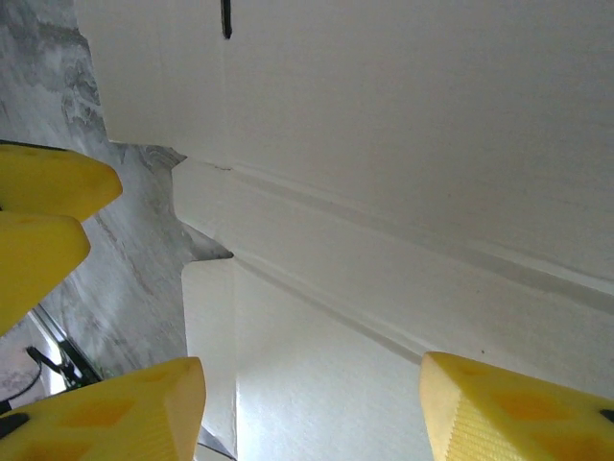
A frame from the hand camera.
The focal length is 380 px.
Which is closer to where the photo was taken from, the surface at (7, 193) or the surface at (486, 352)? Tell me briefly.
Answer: The surface at (486, 352).
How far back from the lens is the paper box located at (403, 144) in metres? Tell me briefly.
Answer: Roughly 0.108 meters from the viewpoint.
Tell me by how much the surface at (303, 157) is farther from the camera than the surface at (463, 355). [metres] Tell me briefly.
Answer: 0.023 meters farther.
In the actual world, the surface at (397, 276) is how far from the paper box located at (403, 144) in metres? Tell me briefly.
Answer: Looks like 0.041 meters.
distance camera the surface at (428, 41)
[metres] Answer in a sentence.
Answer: It's about 0.096 meters away.
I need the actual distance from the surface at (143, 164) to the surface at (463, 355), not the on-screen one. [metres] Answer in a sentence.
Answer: They're about 0.194 meters apart.
